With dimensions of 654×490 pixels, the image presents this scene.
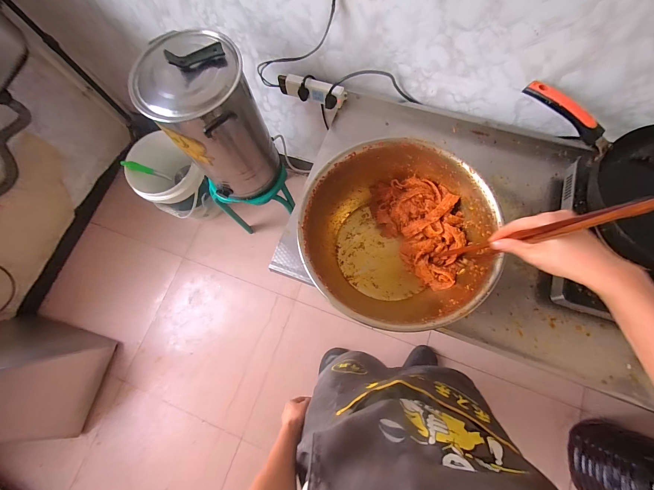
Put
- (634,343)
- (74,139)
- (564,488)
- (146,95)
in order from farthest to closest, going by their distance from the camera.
(74,139)
(564,488)
(146,95)
(634,343)

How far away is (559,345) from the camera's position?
656 millimetres

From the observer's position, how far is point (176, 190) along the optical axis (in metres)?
1.291

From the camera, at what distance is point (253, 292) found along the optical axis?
1.436 m

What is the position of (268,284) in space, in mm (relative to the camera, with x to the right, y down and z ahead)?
(-285, 194, 1419)

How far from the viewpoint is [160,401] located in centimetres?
136.8

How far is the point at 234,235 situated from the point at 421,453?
138.2 cm

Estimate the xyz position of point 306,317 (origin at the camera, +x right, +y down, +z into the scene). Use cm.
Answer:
(-9.8, 34.7, 138.2)

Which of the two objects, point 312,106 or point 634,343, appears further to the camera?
point 312,106

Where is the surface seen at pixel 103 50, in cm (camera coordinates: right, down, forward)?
(-94.6, -82.3, 123.0)

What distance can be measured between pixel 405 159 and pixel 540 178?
399mm

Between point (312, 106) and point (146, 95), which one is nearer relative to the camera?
point (146, 95)

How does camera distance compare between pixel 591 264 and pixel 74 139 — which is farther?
pixel 74 139

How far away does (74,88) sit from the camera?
4.453ft

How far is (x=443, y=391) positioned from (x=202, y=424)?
128.4 cm

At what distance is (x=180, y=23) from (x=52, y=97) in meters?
0.855

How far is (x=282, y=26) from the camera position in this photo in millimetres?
778

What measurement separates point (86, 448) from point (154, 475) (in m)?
0.342

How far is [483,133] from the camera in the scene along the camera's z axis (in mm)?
832

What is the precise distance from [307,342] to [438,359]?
23.26 inches

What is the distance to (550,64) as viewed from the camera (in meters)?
0.614

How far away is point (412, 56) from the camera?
28.34 inches

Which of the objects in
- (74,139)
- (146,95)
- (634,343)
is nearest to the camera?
(634,343)
